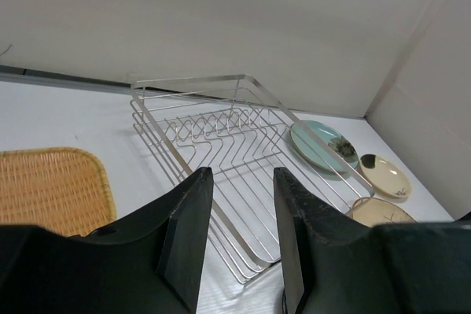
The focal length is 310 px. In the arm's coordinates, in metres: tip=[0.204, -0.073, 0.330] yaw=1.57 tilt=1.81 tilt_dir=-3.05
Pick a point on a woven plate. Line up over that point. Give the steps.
Woven plate: pixel (55, 189)
Spot straight below the gripper: below the picture
Offset right in the picture: about -0.191 m
Offset up in the picture: about 0.200 m
Picture right, in the arm's axes = (cos(yaw), sin(yaw)) = (cos(1.57), sin(1.57)) = (0.001, 1.000)
Picture up, in the arm's axes = (-sin(yaw), cos(yaw)) = (-1.000, 0.001)
Move = offset right * picture right + offset up * picture up = -0.191 * (0.001, 1.000) + 0.200 * (-1.000, 0.001) = (-0.200, -0.191) m
New position = tip + move = (0.204, -0.073) + (-0.200, -0.191) = (0.004, -0.264) m
Length of the move = sqrt((-0.200)^2 + (-0.191)^2) = 0.277 m
Lined up before the move (within 0.02 m)? 0.277 >= 0.02, so no
